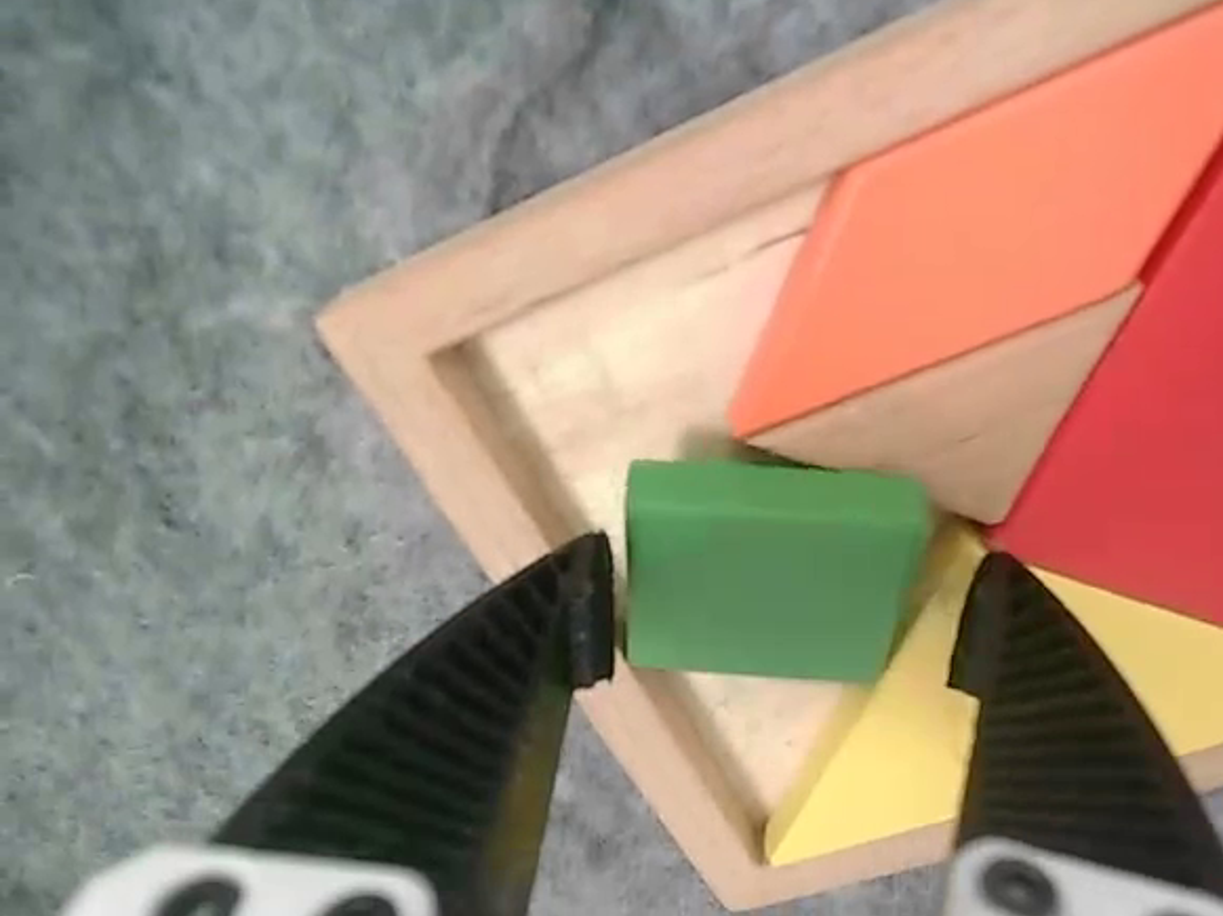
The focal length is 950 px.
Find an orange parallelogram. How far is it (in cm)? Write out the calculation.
Pixel: (973, 230)
Edges: (987, 108), (1077, 310)
Apparent span = √((1077 − 987)² + (310 − 108)²) = 221 px
True span ≈ 2.5 cm
Distance = focal length × true span ÷ apparent span = 950 × 2.5 ÷ 221 = 10.7 cm
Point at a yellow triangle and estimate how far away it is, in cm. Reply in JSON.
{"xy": [893, 754], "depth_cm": 14.1}
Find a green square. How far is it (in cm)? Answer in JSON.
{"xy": [777, 563], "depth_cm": 11.6}
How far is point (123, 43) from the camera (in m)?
0.11
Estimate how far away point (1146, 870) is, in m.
0.08
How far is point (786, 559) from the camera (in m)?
0.12
